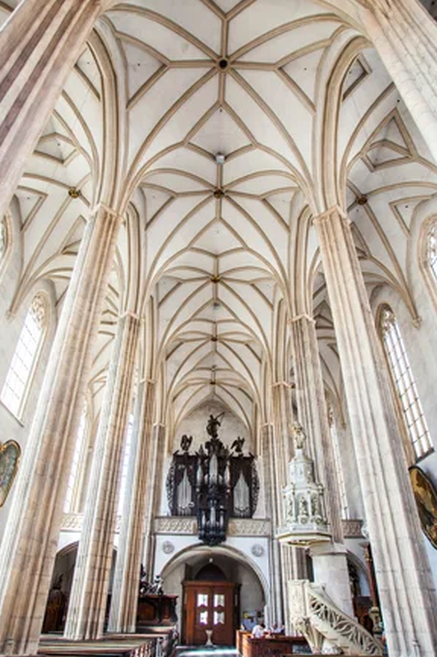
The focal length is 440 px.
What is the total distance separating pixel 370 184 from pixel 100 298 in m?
9.66

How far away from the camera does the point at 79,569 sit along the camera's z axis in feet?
31.8

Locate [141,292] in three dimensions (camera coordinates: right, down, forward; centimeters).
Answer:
(-265, -124, 1528)

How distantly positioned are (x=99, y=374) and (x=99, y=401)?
1.71 metres

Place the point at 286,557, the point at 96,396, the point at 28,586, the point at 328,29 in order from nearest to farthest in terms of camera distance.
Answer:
the point at 28,586 < the point at 328,29 < the point at 286,557 < the point at 96,396

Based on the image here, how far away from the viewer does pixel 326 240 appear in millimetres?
10987

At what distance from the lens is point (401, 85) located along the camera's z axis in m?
6.46

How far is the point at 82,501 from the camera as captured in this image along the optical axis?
2114cm

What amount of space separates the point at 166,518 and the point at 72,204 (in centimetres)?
1470

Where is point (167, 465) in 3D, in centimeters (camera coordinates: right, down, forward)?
(-289, 775, 2470)

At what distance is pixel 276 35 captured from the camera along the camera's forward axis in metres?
11.2

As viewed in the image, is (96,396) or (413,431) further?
(96,396)

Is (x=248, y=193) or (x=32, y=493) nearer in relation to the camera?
(x=32, y=493)

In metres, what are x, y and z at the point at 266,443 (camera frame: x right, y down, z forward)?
(2.36, 5.74, 21.76)

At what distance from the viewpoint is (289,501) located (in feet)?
34.7

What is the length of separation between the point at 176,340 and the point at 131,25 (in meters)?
14.7

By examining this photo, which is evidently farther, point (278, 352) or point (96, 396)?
point (96, 396)

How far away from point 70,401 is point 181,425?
21.0 metres

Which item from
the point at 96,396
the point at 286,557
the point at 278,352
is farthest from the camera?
the point at 96,396

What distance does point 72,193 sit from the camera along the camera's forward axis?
14.1m

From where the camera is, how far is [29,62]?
596cm

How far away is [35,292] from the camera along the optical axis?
15919 mm

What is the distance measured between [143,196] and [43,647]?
41.7ft
